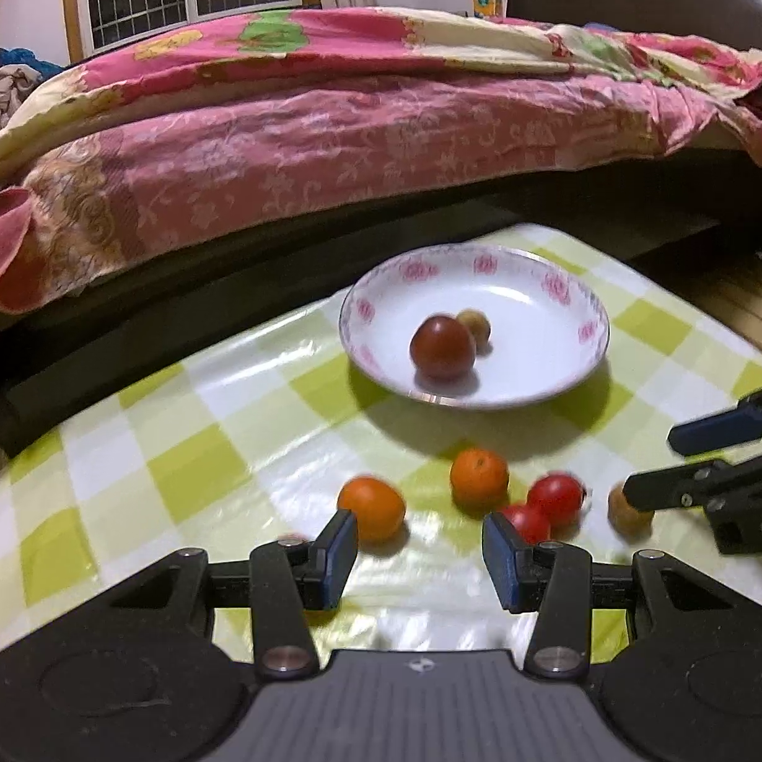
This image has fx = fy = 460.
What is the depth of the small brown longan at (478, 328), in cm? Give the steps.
Physical span ≈ 2.7 cm
Edges: (465, 309), (488, 342)
Apparent span = √((488 − 465)² + (342 − 309)²) = 40 px
Depth = focal length × physical span / apparent span = 460 × 2.7 / 40 = 31.1 cm
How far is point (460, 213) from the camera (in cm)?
39.8
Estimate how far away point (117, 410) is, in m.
0.278
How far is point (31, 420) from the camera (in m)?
0.254
